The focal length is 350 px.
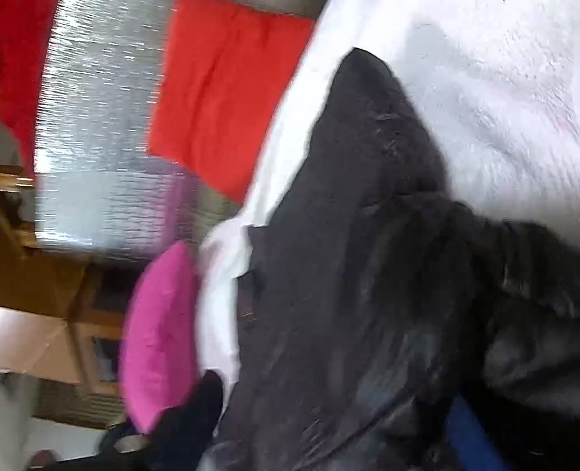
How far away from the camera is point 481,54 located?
0.13 metres

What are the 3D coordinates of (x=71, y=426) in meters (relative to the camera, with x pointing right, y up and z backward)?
(-3.014, -2.359, -3.354)

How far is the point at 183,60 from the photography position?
25.58 inches

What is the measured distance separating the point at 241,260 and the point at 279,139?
0.20 m

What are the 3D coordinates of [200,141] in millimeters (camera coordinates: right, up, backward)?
(-191, 201, -695)

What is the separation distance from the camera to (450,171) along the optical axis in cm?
14.1

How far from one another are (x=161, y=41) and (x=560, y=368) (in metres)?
0.88

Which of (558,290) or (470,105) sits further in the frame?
(470,105)

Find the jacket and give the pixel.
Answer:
(368,334)

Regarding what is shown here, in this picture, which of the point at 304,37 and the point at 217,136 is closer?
the point at 304,37

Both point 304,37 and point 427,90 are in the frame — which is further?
point 304,37

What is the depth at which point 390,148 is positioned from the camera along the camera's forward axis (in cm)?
13.0

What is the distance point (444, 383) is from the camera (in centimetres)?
8.1

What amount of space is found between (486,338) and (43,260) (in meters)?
1.33

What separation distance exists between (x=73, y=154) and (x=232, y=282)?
2.109 feet

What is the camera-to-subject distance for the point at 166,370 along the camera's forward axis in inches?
20.56

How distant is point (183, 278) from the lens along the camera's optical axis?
0.54 metres

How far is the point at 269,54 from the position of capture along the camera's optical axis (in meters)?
0.55

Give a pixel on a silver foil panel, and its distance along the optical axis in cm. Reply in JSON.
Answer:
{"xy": [111, 83], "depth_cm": 71.0}
